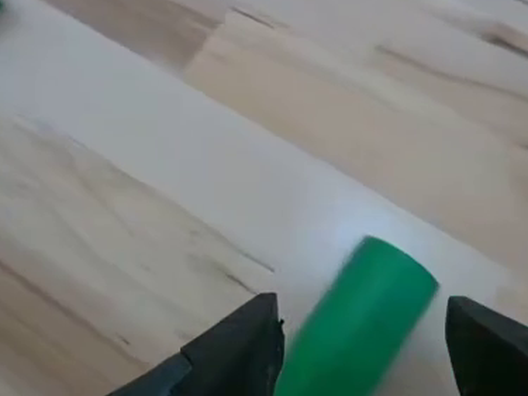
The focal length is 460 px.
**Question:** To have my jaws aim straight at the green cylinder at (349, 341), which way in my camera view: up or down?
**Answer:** Down

